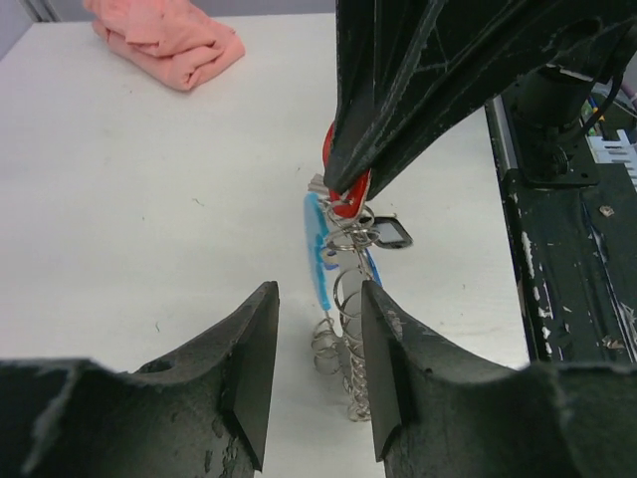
What's the camera's distance to the spot at (135,24)?
A. 756 mm
B. 510 mm
C. 1660 mm
D. 1121 mm

B. 510 mm

Now find how far the spot at (171,43) is from the spot at (368,121).
A. 483 mm
B. 953 mm
C. 678 mm
D. 344 mm

A. 483 mm

the camera and the spot at (368,121) more than 250 mm apart?
A. No
B. Yes

A. No

From this vantage point, how far off is the spot at (256,397)?
A. 96 mm
B. 309 mm
C. 172 mm

A. 96 mm

Guess how far the spot at (171,43) is from the lens.
A. 282 mm
B. 861 mm
C. 492 mm

C. 492 mm

What's the 3D distance the spot at (562,222) to the spot at (135,24)?
A. 358 mm
B. 564 mm
C. 890 mm
D. 227 mm

B. 564 mm

Could you estimate how far the spot at (244,224) is from the camera?
A. 180 mm
B. 387 mm
C. 264 mm

B. 387 mm

